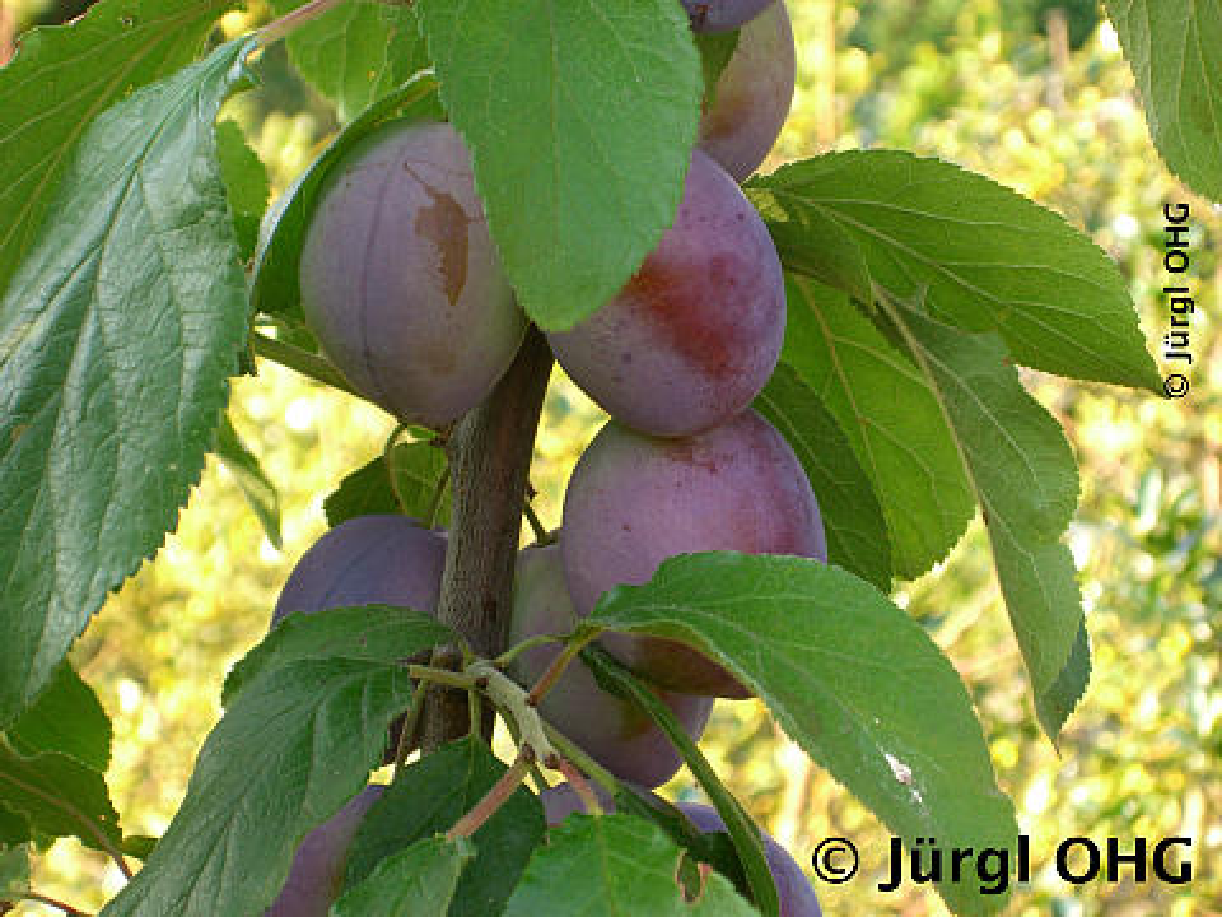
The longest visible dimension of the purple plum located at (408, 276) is 4.6 cm.
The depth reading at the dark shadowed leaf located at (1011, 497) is 39.5 cm.
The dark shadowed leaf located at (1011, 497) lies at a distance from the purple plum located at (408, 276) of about 10.6 cm.
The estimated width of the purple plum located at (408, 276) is 3.0 cm.
